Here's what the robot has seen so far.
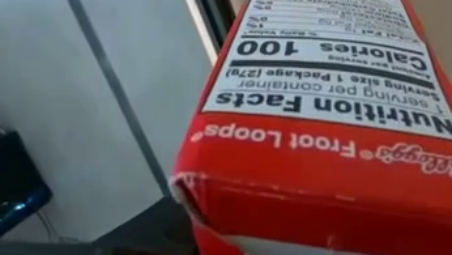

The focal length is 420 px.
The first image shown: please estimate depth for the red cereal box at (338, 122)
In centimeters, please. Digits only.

6.8

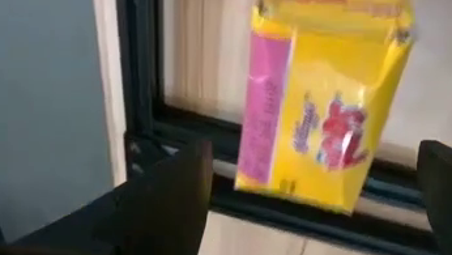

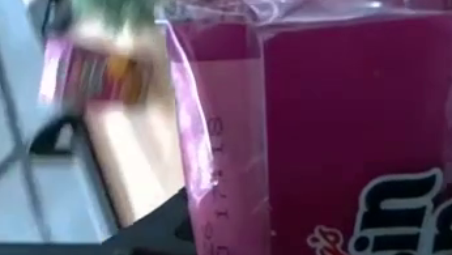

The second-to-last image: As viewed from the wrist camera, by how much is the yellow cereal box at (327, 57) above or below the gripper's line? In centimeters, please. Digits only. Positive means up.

+2.6

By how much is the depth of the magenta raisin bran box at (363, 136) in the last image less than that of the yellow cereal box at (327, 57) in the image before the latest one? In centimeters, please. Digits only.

5.4

